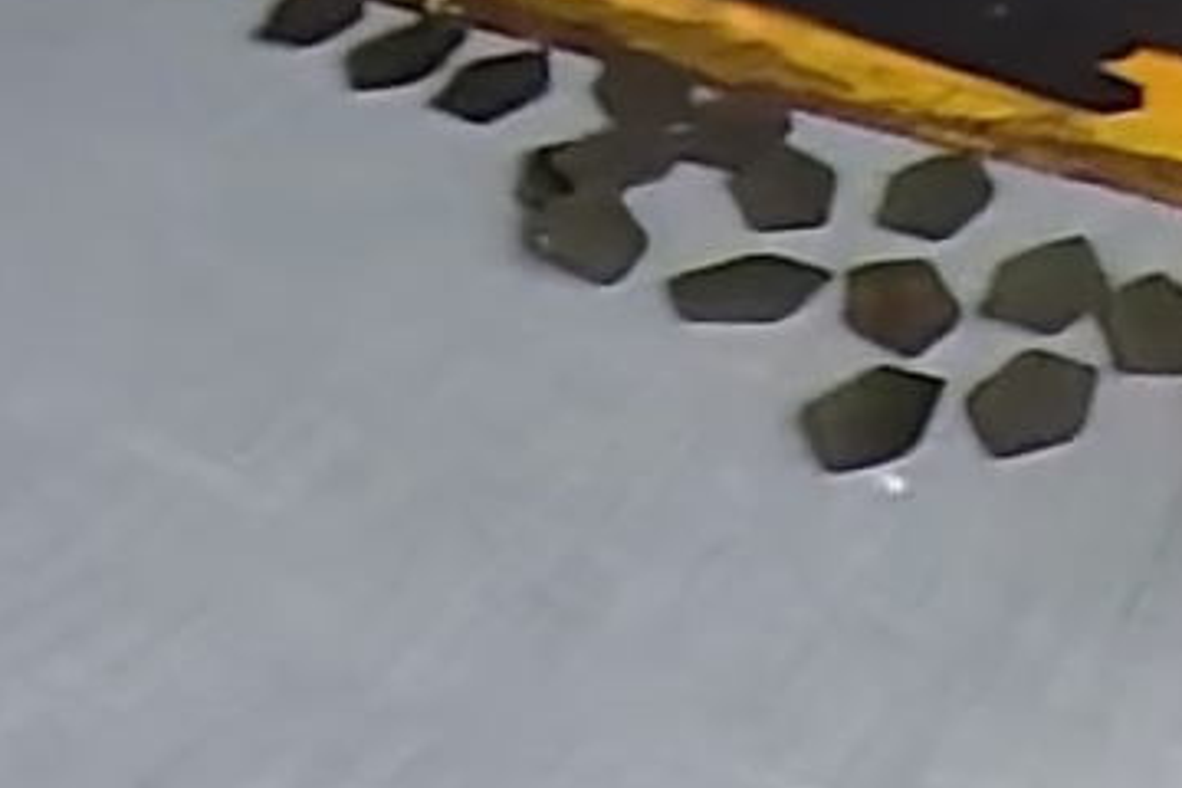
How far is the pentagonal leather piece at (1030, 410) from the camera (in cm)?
71.2
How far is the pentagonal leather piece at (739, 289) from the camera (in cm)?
76.2
